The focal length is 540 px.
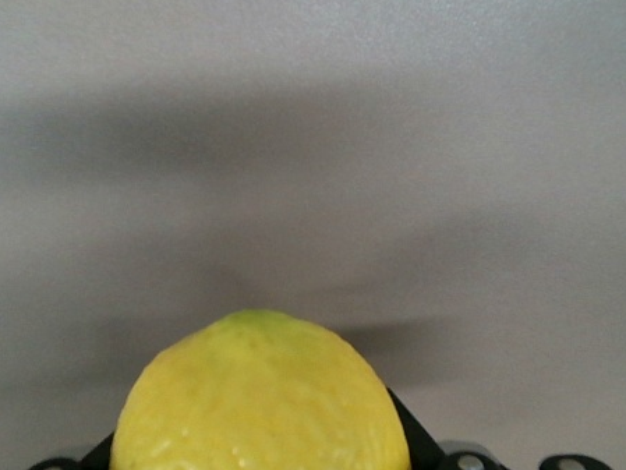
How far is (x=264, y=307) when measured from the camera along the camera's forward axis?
0.564 ft

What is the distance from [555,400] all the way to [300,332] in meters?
0.111

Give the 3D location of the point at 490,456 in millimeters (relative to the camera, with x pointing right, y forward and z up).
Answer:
(36, 111, -45)

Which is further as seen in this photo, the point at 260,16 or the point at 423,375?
the point at 423,375

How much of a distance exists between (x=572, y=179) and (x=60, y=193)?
15.0 centimetres

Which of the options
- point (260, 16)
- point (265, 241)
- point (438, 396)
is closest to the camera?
point (260, 16)

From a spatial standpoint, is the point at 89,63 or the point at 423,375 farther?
the point at 423,375

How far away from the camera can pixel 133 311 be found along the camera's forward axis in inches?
6.81

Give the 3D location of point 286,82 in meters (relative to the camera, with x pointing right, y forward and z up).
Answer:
(-0.007, 0.148, 0.042)

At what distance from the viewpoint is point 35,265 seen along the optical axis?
167 millimetres

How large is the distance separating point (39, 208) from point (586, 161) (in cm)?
16.1

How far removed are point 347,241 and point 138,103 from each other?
7.3 cm

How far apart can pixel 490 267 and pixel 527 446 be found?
0.073 metres

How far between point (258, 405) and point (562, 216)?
0.356 ft

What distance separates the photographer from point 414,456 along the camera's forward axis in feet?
0.380

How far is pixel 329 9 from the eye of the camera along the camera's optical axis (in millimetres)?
142

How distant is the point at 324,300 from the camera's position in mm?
171

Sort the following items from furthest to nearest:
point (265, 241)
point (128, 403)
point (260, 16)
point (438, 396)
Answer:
1. point (438, 396)
2. point (265, 241)
3. point (260, 16)
4. point (128, 403)

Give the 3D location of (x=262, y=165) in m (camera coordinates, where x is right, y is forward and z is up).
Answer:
(-0.014, 0.155, 0.020)

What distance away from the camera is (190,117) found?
15.1 centimetres

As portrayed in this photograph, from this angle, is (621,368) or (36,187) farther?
(621,368)

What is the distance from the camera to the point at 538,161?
154 millimetres

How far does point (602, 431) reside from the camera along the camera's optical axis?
18.8 centimetres
